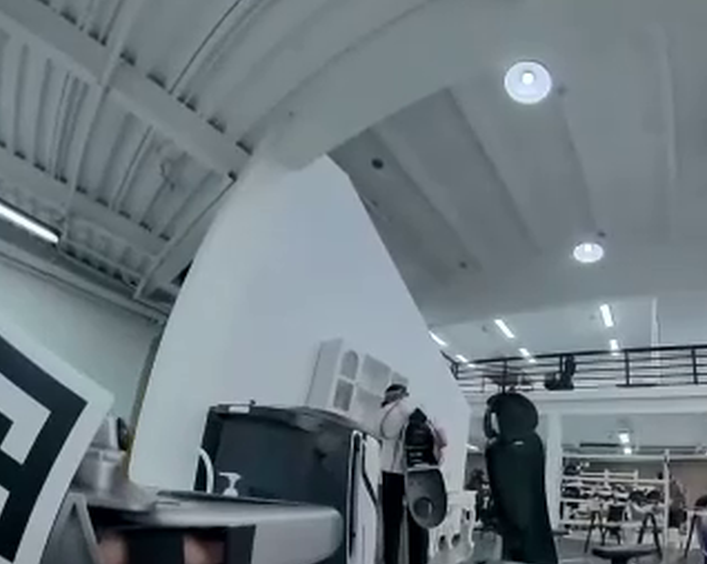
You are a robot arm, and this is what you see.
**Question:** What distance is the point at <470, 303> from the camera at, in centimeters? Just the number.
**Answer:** 735.8

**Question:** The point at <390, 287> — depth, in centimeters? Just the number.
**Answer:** 374.2

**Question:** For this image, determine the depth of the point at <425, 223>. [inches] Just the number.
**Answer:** 274.6

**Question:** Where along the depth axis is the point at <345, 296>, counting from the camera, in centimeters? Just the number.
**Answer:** 322.8

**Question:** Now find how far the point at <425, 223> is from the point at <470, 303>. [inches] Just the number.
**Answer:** 80.3

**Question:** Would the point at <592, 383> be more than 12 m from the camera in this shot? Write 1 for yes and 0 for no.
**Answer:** 0

